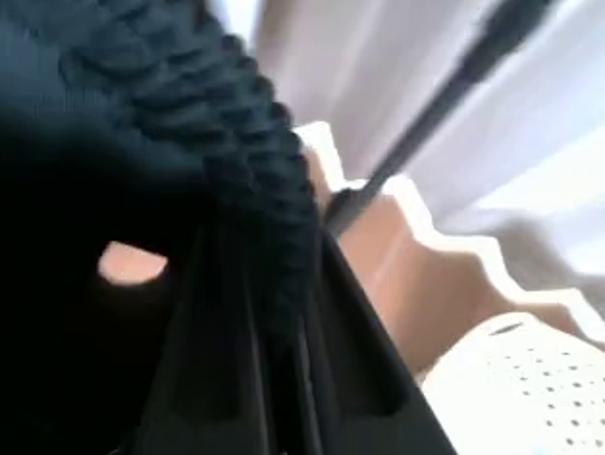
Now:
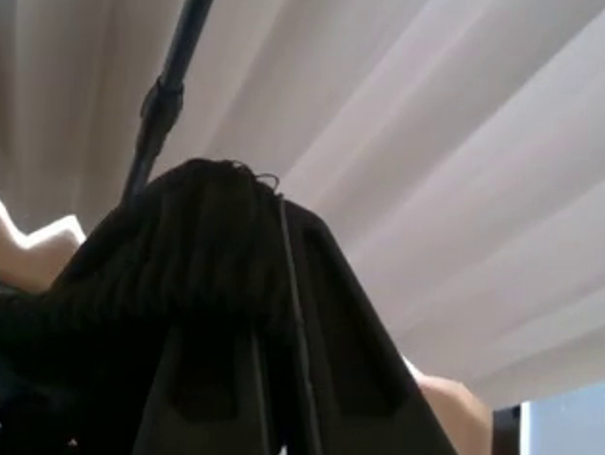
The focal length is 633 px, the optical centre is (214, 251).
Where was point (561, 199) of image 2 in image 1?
out of view
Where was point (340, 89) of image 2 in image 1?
out of view
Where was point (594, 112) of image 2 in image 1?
out of view
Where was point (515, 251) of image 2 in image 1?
out of view
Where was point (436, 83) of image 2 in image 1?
out of view
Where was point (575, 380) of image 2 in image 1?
out of view
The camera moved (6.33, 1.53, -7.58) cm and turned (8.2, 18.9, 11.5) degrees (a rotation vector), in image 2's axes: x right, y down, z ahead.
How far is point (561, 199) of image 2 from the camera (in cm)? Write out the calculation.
Same point in image 1: out of view, so can't triangulate
Depth ≈ 84.6 cm
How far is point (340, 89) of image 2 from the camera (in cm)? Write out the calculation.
Same point in image 1: out of view, so can't triangulate
Depth ≈ 77.1 cm
